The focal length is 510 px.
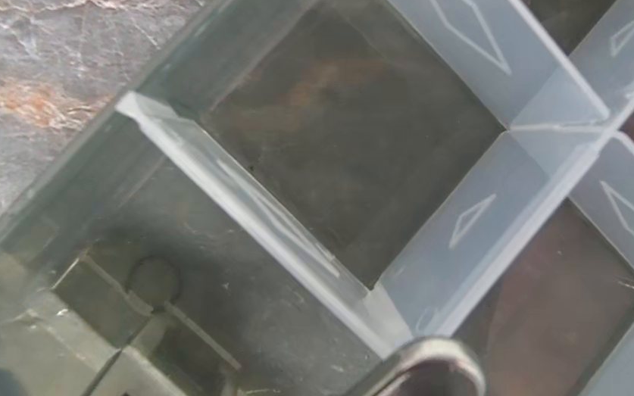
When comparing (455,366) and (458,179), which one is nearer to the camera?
(455,366)

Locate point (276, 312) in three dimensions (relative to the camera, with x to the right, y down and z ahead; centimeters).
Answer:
(-1.1, 3.1, 15.5)

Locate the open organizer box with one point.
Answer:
(33,267)

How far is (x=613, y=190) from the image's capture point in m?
0.123

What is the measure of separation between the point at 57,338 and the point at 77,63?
69 mm

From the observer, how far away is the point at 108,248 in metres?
0.151

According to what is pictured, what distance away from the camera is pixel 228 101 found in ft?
0.487

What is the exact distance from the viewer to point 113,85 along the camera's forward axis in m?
0.150

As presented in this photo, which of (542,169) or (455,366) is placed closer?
(455,366)

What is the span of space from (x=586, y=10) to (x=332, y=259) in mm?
110

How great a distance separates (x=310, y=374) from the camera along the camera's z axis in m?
0.158

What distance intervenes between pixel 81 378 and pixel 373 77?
10.6 centimetres

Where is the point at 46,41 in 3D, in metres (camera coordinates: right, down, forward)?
(-0.074, -0.042, 0.149)

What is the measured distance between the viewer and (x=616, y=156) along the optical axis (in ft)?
0.350

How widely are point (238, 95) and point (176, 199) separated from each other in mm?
33

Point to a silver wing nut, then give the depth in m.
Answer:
(410,378), 0.081 m

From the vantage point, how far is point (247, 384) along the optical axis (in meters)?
0.157

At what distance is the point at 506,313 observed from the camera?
6.23 inches
